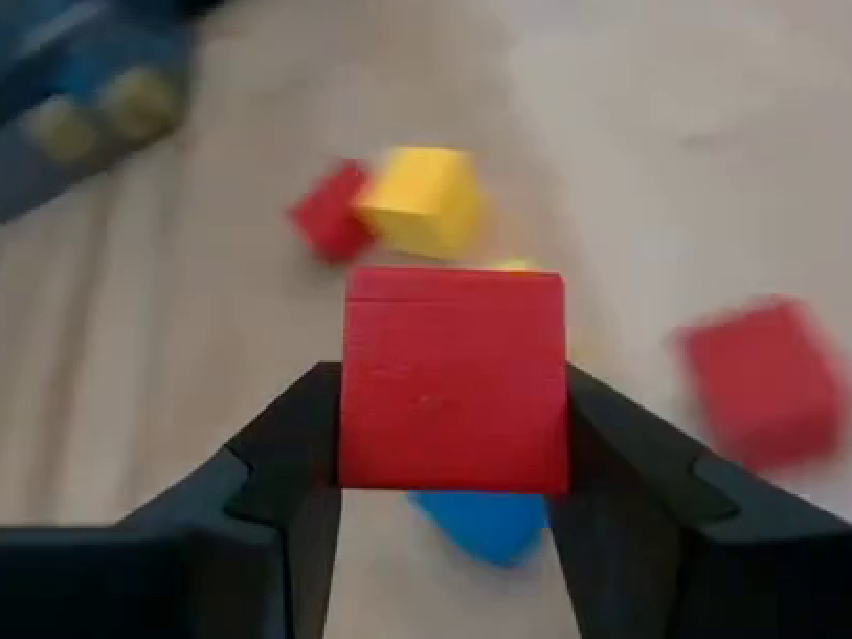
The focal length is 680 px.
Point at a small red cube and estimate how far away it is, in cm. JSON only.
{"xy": [325, 218], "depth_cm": 27.3}
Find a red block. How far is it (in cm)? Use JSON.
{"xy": [451, 426], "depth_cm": 8.8}
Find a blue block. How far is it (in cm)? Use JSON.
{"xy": [492, 522], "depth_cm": 17.3}
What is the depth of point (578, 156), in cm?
25.6
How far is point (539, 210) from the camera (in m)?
0.251
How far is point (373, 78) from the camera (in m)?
0.352
